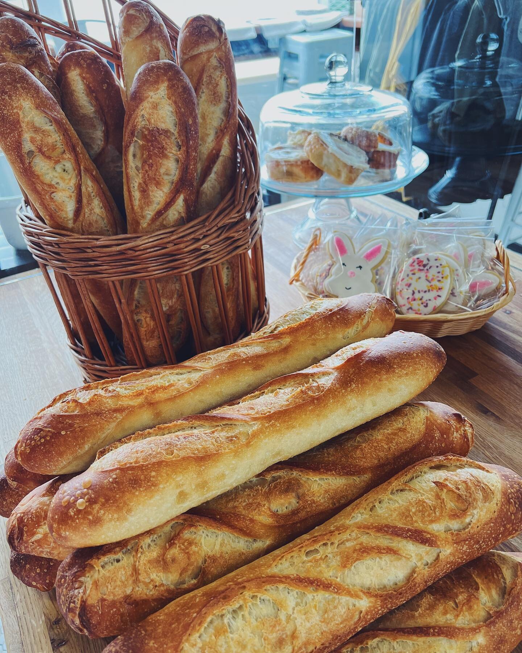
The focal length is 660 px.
**Which has more distance from the camera: the baguette located at column 248, row 520 or the glass cake dome located at column 336, row 138?
A) the baguette B) the glass cake dome**
B

**the glass cake stand located at column 340, row 196 further from lens than the cellophane wrapped cookie located at column 351, row 258
A) Yes B) No**
A

**Need depth of the small wicker basket located at column 439, row 319 from the camera.
A) 887 millimetres B) 1563 millimetres**
A

